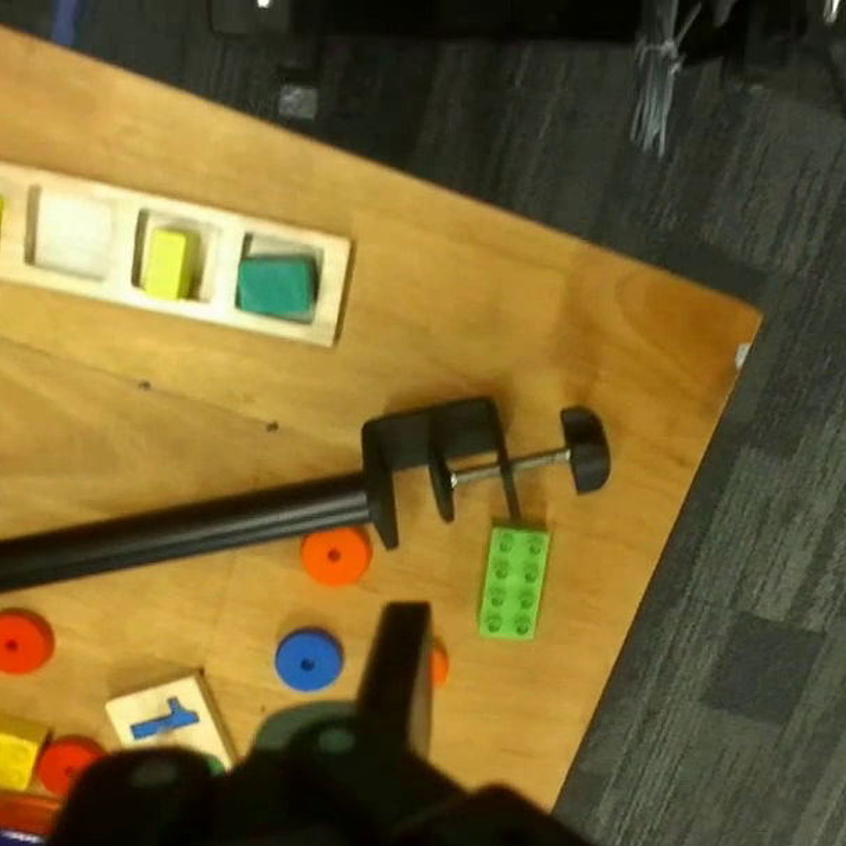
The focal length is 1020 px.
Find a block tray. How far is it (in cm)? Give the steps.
Pixel: (104, 285)
Edge pixels: (100, 299), (125, 189)
Apparent span = √((125 - 100)² + (299 - 189)²) = 113 px
Actual span ≈ 5.4 cm
Depth = focal length · actual span / apparent span = 1020 · 5.4 / 113 = 48.7 cm
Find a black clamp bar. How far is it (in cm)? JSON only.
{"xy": [178, 541], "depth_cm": 51.8}
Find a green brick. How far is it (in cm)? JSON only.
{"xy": [514, 582], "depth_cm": 56.4}
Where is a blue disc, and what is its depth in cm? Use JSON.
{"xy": [309, 660], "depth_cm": 58.2}
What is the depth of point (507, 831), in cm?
9.2
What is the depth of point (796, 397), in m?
1.406
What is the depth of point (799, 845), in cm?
166.3
